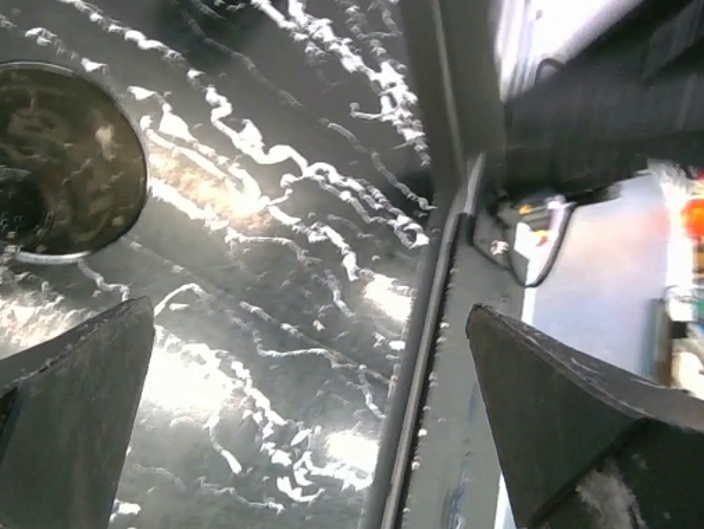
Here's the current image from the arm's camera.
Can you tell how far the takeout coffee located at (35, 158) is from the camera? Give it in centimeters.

30.1 centimeters

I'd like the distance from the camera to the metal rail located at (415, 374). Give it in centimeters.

48.6 centimeters

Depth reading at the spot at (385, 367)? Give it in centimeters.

46.0 centimeters

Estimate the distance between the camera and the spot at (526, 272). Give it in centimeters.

61.8 centimeters

